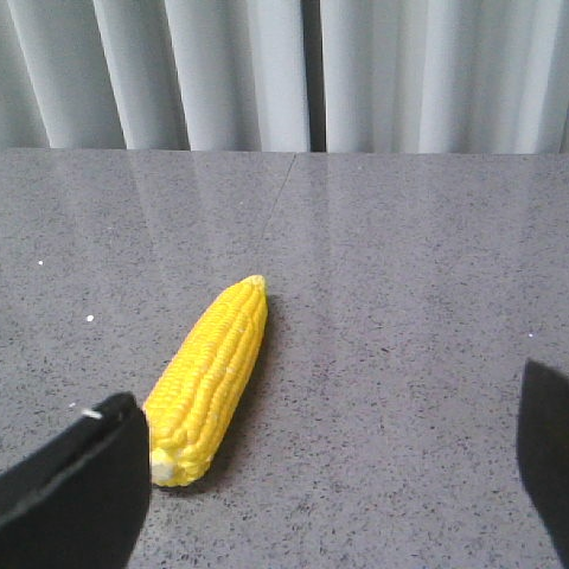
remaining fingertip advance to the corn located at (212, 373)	19.6 centimeters
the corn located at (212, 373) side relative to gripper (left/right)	Left
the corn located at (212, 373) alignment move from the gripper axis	7.0 centimeters left, then 10.3 centimeters down
